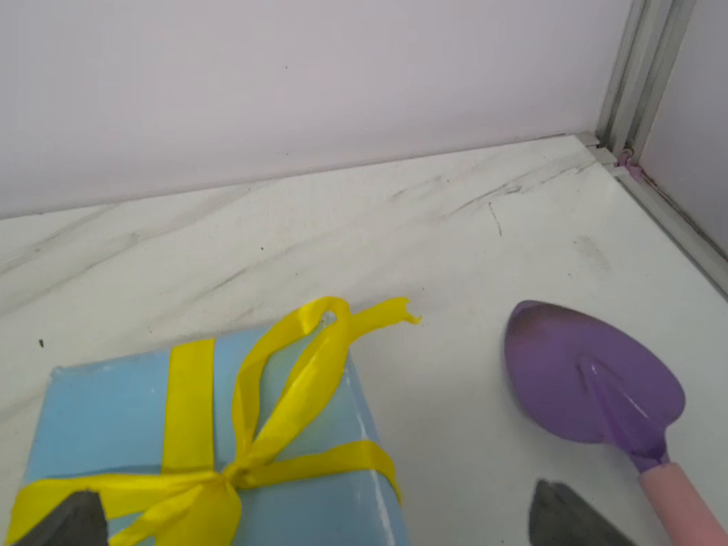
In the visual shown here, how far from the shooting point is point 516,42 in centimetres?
41.1

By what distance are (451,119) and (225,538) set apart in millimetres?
391

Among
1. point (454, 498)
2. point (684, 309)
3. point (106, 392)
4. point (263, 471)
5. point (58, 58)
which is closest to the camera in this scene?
point (263, 471)

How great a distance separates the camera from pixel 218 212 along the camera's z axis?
387 millimetres

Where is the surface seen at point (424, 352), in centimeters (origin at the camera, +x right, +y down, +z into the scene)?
(3.4, 4.4, 29.0)

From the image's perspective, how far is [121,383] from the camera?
18.5 cm

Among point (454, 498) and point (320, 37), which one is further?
point (320, 37)

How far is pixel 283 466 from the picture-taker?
162 millimetres

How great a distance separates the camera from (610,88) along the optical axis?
452mm

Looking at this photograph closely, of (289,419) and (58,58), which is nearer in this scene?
(289,419)

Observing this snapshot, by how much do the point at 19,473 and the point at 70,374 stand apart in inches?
4.04

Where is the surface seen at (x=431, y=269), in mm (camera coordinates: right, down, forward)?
(45, -3, 336)

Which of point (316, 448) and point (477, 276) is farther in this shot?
point (477, 276)

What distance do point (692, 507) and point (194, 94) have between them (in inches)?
16.00

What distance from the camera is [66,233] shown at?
375 millimetres

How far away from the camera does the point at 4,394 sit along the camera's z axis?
0.273m

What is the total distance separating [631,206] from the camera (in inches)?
14.70

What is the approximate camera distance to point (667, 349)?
0.949ft

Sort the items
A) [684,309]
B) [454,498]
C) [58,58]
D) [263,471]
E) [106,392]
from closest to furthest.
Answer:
[263,471] < [106,392] < [454,498] < [684,309] < [58,58]

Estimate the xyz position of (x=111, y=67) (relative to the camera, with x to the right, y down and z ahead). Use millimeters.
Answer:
(-212, -161, 361)

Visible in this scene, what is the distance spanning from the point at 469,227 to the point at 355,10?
186 mm

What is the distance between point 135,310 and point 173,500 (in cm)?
19.7

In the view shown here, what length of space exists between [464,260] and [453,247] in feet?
0.048
